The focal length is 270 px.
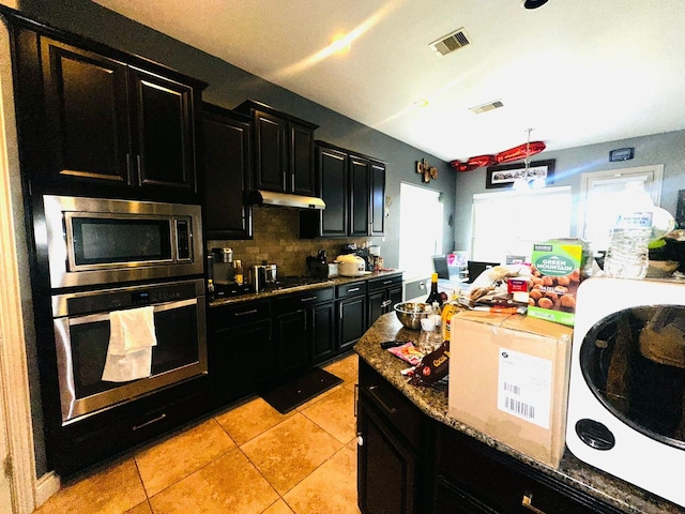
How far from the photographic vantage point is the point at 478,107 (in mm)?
3248

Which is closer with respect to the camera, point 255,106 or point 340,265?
point 255,106

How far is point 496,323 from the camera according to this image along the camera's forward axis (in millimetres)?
693

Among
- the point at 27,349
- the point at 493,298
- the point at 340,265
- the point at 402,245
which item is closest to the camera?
the point at 493,298

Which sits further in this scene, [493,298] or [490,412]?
[493,298]

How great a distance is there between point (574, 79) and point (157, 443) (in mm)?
4737

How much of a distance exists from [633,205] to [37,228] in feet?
7.95

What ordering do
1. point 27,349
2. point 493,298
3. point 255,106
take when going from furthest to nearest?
point 255,106
point 27,349
point 493,298

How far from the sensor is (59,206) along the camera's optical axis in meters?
1.42

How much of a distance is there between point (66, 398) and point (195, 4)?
8.44ft

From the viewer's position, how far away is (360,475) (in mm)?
1277

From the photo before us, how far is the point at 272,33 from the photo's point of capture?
82.0 inches

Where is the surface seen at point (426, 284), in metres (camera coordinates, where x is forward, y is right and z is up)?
(5.19, 1.63, -0.53)

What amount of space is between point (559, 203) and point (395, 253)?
10.3 feet

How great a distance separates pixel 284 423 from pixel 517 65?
12.0 ft

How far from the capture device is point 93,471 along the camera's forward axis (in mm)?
1629

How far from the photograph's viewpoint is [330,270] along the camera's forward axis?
10.3 ft

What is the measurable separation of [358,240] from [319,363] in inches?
70.1

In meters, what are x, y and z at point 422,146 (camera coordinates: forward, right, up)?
(4.73, 1.41, 1.96)

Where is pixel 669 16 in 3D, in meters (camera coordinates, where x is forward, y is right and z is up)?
(1.85, 2.27, 1.67)

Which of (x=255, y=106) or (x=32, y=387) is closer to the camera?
(x=32, y=387)

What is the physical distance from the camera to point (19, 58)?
51.8 inches

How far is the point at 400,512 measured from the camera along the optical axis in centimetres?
100
